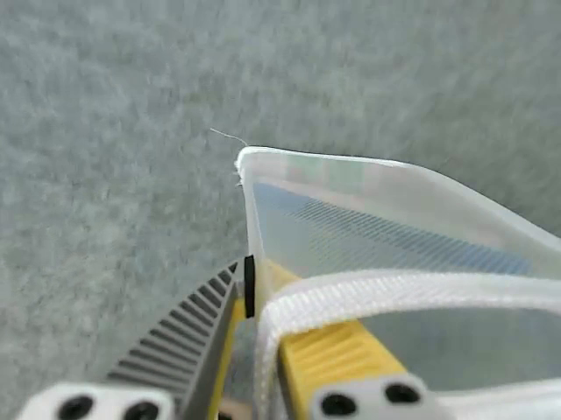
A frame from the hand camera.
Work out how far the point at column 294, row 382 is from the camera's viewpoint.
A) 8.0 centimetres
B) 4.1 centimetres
A
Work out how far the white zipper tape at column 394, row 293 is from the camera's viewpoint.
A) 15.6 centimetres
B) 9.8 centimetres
B
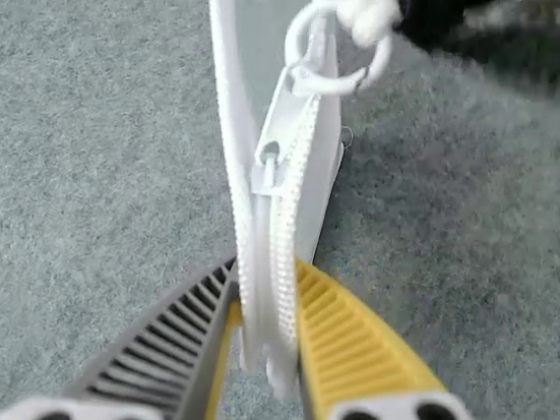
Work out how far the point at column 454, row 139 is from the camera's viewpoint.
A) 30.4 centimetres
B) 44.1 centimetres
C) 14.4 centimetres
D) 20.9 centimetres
A
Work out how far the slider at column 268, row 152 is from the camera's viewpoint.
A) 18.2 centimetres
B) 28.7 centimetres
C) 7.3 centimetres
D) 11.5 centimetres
D
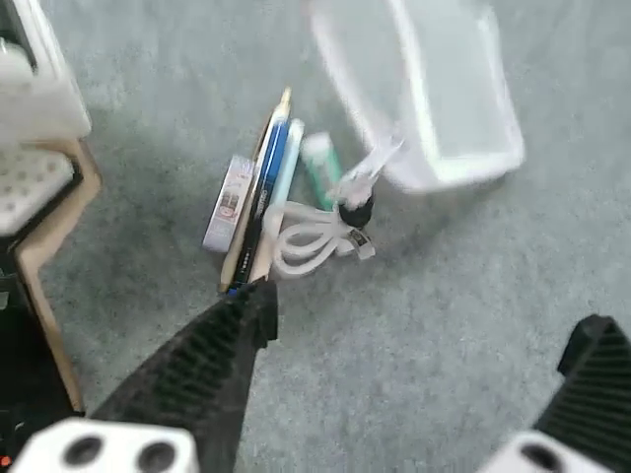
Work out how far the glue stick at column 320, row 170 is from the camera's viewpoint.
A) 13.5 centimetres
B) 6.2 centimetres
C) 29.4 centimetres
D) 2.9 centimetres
C
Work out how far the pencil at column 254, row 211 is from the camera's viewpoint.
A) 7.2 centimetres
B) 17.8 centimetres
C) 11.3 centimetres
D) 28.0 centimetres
D
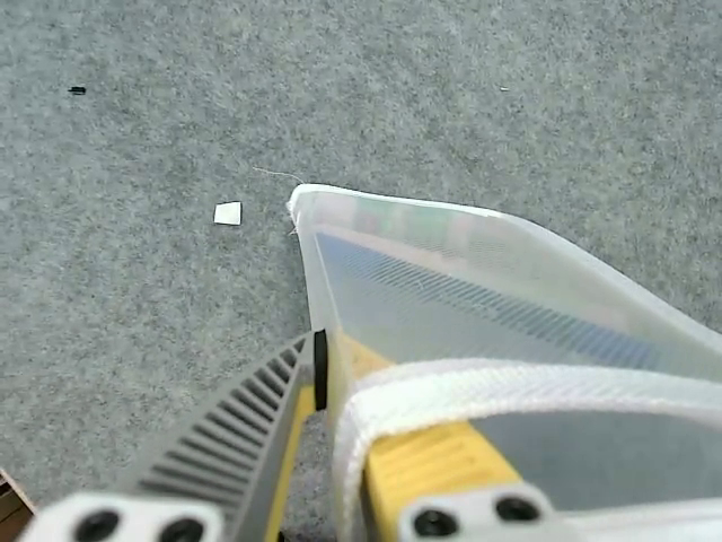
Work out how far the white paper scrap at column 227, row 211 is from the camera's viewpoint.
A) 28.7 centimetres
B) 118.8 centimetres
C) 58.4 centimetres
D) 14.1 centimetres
A
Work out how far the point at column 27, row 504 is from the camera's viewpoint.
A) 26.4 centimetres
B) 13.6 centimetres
A
